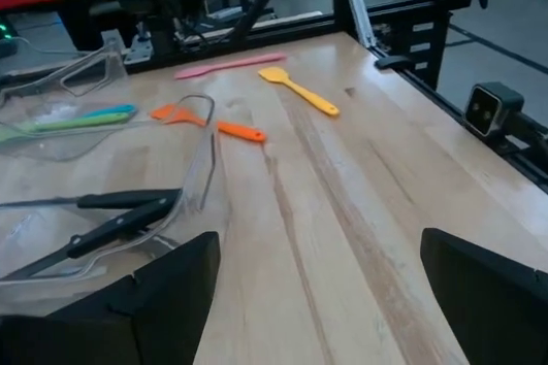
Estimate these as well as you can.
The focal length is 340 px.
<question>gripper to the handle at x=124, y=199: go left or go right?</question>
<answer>left</answer>
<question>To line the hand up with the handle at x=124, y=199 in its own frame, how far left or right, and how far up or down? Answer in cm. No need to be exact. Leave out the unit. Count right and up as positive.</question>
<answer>-16, -6</answer>
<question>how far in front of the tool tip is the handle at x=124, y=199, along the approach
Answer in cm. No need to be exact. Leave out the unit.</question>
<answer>19</answer>
